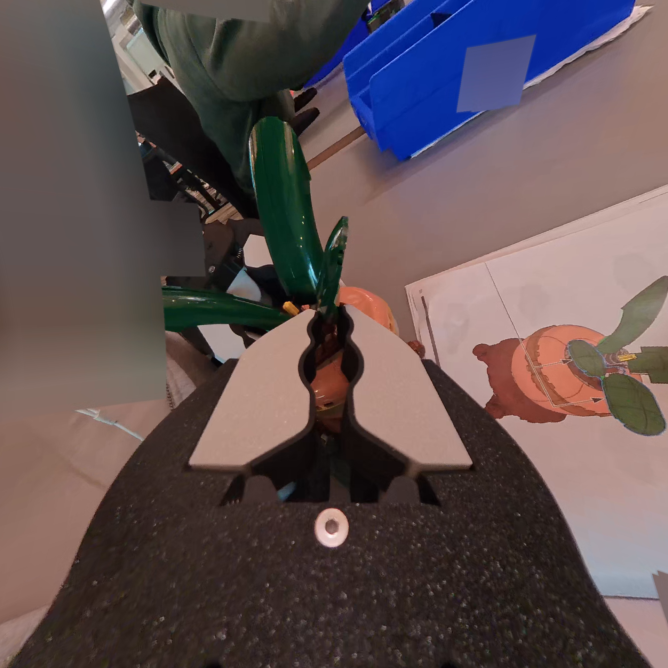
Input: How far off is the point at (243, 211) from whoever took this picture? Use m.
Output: 0.894
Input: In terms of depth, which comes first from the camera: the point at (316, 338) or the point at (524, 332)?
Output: point at (316, 338)
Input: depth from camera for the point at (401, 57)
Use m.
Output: 0.291
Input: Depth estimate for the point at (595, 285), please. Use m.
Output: 0.168
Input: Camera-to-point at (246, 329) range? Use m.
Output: 0.214
